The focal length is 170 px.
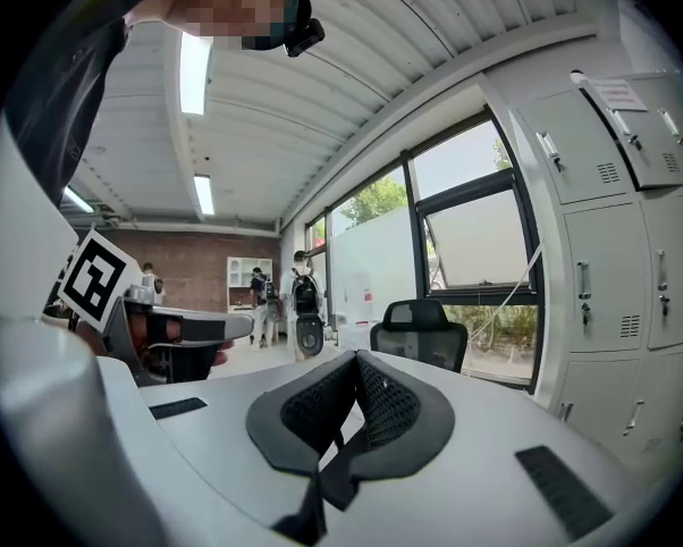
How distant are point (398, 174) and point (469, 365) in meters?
2.060

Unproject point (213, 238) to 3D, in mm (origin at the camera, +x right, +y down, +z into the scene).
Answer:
(-3037, -793, 3528)

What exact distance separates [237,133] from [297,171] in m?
1.041

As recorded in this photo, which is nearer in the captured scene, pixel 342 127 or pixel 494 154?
pixel 494 154

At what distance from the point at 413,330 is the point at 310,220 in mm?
3309

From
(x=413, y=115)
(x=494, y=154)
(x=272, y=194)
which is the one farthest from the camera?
(x=272, y=194)

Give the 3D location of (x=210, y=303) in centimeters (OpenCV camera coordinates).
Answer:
(-296.8, 69.1, 336.5)

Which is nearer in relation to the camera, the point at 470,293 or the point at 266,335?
the point at 470,293

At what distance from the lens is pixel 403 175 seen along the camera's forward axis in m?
1.628

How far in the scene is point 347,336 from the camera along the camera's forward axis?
1.392m

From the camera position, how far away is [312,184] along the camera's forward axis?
254.2 centimetres

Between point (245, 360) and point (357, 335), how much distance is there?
2.370 meters

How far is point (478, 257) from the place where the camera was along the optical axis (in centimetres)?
114.3

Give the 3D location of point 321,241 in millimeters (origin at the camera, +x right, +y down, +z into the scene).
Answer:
(-383, -617, 3217)

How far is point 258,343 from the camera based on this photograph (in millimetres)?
3047

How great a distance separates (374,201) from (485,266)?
4.778ft

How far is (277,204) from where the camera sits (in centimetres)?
336.2

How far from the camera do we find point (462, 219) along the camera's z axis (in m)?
1.201

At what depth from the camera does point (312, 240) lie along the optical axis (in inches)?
141.81

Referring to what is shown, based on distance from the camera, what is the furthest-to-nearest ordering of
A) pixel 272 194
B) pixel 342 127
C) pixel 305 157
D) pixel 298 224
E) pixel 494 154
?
pixel 298 224 → pixel 272 194 → pixel 305 157 → pixel 342 127 → pixel 494 154

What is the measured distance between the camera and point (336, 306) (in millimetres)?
2731

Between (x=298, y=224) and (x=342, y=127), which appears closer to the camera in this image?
(x=342, y=127)

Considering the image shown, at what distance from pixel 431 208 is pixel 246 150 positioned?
7.478 feet
